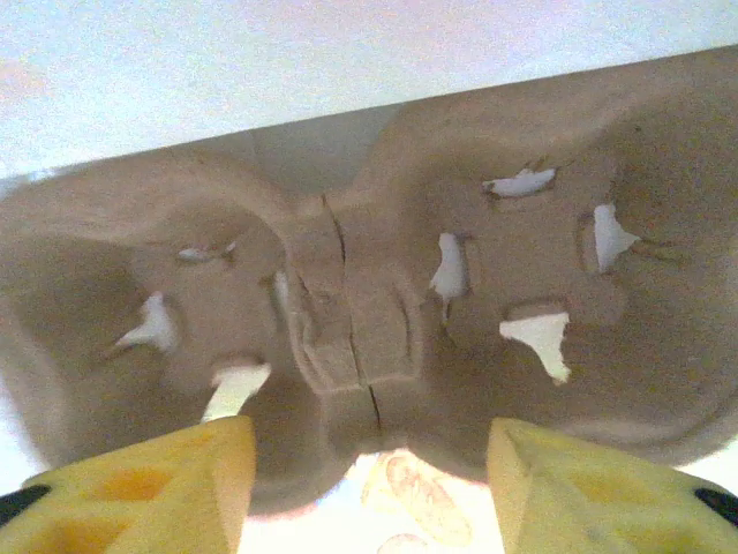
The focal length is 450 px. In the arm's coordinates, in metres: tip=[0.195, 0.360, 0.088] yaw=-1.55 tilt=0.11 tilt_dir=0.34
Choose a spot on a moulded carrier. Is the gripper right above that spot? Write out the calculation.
Moulded carrier: pixel (381, 300)
Spot straight below the gripper: (376, 369)
Error right in the image ≈ 0.001 m
Error up in the image ≈ 0.019 m
Image right, in the arm's axes = (cos(yaw), sin(yaw)) = (cos(-1.55), sin(-1.55)) = (0.021, -1.000)
Image up, in the arm's axes = (-sin(yaw), cos(yaw)) = (1.000, 0.021)
Move = error right × image right + error up × image up = 0.001 × (0.021, -1.000) + 0.019 × (1.000, 0.021) = (0.019, -0.001) m
Target = tip + move = (0.195, 0.360) + (0.019, -0.001) = (0.214, 0.359) m
Distance to move = √(0.019² + (-0.001)²) = 0.019 m
Lined up (within 0.02 m)? 0.019 < 0.02, so yes
